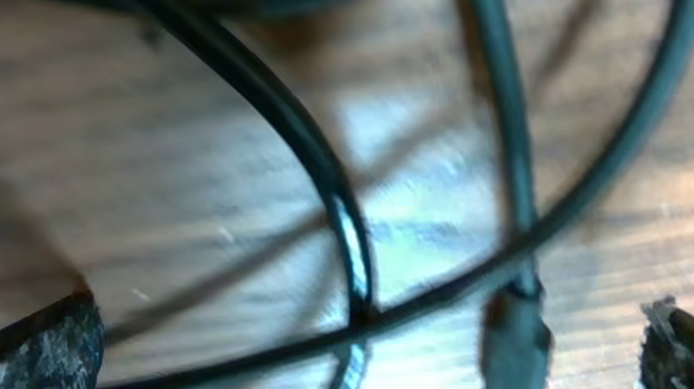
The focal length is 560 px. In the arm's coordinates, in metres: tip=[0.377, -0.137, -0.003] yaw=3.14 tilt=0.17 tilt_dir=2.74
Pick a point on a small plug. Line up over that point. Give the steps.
Small plug: at (516, 331)
Spot straight below the gripper: (365, 295)
Error right in the image ≈ 0.030 m
Error up in the image ≈ -0.013 m
Image right, in the arm's axes = (cos(yaw), sin(yaw)) = (cos(3.14), sin(3.14)) = (-1.000, 0.002)
Image up, in the arm's axes = (-sin(yaw), cos(yaw)) = (-0.002, -1.000)
Move = error right × image right + error up × image up = 0.030 × (-1.000, 0.002) + (-0.013) × (-0.002, -1.000) = (-0.030, 0.013) m
Target = tip + move = (0.377, -0.137) + (-0.030, 0.013) = (0.347, -0.124) m
Distance to move = √((-0.030)² + 0.013²) = 0.033 m
Lined up before moving (within 0.02 m)? 0.033 ≥ 0.02, so no
